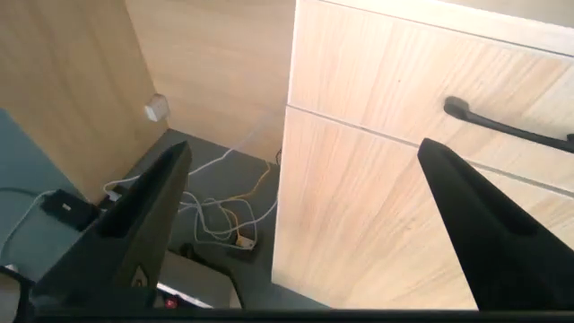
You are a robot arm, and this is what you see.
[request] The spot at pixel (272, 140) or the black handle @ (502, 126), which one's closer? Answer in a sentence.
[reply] That would be the black handle @ (502, 126).
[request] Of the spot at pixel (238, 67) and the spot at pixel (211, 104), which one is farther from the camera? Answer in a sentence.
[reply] It would be the spot at pixel (211, 104).
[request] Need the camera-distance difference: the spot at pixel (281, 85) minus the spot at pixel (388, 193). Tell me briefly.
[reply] About 55.5 cm further away.
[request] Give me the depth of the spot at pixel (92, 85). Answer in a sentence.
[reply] That's 99.7 cm.
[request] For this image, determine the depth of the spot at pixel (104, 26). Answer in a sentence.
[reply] Its depth is about 96.6 cm.
